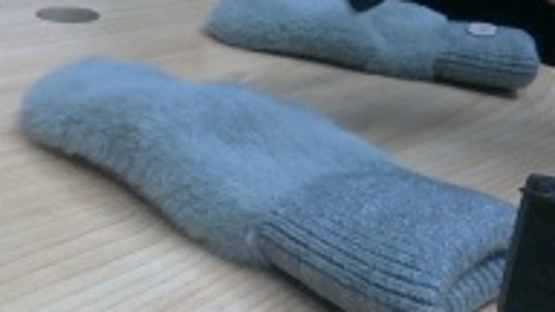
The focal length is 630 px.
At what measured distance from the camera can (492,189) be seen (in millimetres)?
314

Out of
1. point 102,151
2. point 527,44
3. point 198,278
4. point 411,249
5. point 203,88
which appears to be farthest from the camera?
point 527,44

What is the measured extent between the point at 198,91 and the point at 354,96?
13.9cm

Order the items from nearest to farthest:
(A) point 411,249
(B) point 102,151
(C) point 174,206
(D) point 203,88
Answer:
(A) point 411,249 → (C) point 174,206 → (B) point 102,151 → (D) point 203,88

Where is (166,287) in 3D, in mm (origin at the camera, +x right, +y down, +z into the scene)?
(-37, 44, 204)

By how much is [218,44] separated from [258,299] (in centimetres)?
28.6

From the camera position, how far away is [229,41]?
0.460m

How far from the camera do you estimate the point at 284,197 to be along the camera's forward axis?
22.1cm

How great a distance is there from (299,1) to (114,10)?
157 millimetres

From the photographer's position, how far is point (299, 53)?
0.452 meters

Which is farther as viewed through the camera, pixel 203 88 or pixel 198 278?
pixel 203 88

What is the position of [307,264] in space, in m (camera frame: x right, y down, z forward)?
(0.009, 0.034, 0.201)

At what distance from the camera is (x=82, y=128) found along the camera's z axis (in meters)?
0.260

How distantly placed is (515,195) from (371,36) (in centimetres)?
16.9

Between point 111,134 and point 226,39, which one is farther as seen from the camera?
point 226,39

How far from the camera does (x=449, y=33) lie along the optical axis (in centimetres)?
44.2

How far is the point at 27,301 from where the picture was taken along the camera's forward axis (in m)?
0.185

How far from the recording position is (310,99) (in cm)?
38.6

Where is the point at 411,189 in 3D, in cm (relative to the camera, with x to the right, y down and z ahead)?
(4.3, 1.1, 21.9)

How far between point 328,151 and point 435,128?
137 millimetres

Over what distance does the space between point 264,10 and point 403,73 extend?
0.104m

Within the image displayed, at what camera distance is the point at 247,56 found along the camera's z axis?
1.453 ft

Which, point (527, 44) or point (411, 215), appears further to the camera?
point (527, 44)
